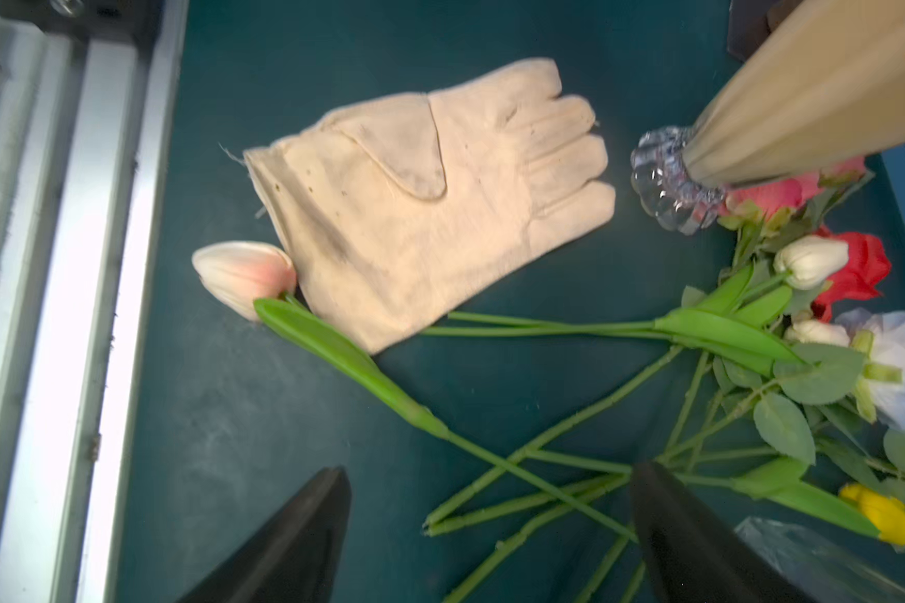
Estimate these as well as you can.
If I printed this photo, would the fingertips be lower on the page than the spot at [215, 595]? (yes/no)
no
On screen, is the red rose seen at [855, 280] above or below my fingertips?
above
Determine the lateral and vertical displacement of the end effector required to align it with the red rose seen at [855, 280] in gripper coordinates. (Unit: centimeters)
right 30.5 cm and down 3.0 cm
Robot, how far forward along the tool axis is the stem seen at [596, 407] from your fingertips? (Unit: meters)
0.129 m
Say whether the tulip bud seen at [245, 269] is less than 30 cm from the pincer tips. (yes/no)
yes
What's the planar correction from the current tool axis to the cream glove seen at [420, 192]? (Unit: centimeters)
left 4.3 cm and up 4.0 cm
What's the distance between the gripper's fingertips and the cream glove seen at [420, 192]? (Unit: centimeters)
19.0 cm
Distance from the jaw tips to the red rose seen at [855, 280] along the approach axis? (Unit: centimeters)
19.9 cm
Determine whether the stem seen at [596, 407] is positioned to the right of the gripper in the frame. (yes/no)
yes
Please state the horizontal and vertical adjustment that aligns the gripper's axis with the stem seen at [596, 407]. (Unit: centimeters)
right 8.2 cm and down 9.2 cm
